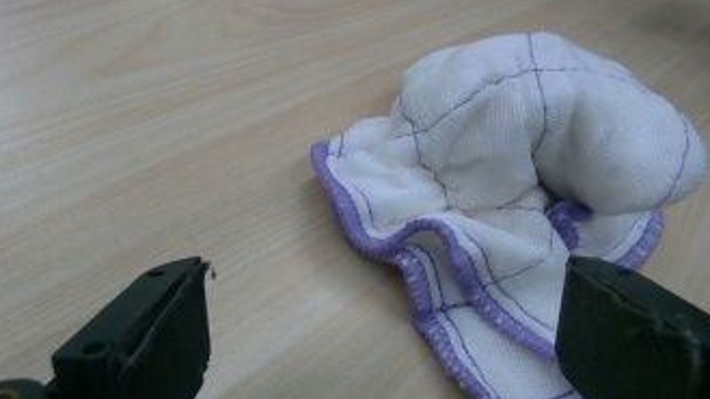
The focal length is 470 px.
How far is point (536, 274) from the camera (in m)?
0.15
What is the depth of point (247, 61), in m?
0.20
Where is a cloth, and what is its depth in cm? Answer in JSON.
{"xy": [527, 160], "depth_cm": 14.3}
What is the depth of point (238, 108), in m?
0.19
